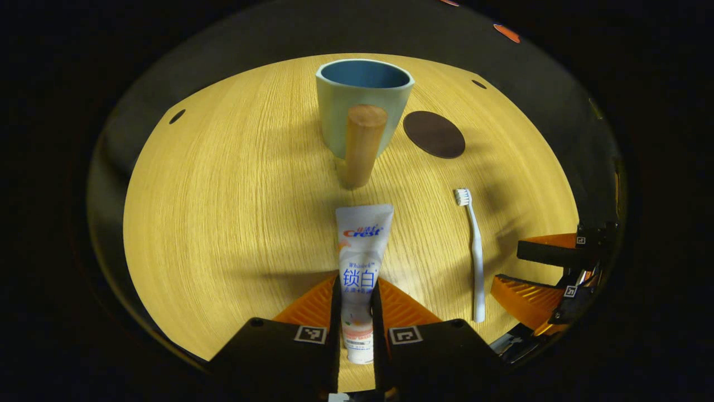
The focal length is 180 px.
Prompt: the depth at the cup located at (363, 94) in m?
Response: 0.097 m.

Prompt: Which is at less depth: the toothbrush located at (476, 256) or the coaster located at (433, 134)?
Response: The toothbrush.

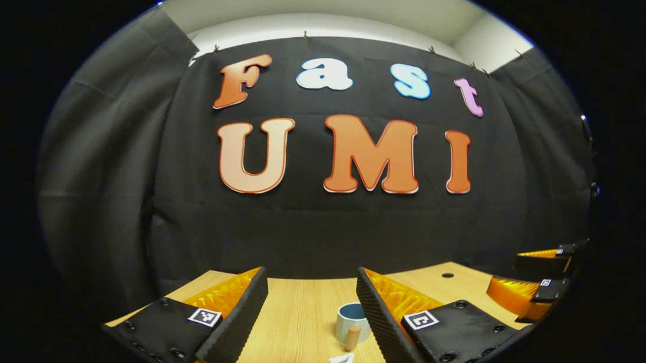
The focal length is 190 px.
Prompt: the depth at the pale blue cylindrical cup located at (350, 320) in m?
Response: 0.258 m.

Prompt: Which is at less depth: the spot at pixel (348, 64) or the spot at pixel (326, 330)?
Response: The spot at pixel (326, 330).

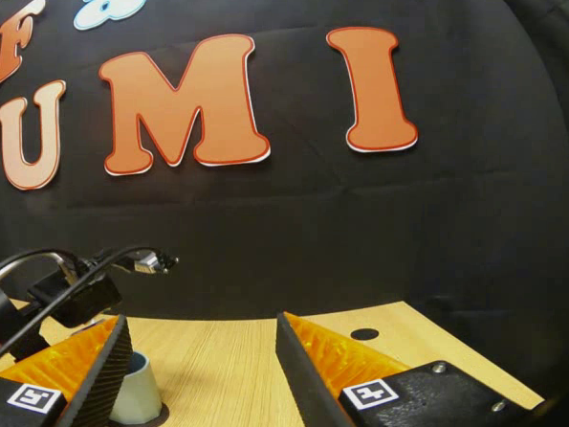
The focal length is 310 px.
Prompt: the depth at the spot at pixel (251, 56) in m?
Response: 0.556 m.

